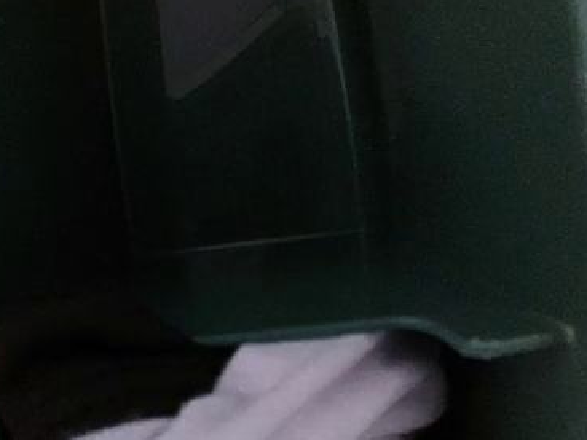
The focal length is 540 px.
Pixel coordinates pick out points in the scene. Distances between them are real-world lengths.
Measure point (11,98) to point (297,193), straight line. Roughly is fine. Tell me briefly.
approx 62 mm

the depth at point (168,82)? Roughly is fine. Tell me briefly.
115 mm, roughly.

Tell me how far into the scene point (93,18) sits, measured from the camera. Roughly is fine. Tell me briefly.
About 110 mm from the camera.

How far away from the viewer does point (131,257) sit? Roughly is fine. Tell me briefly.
Estimated at 115 mm.

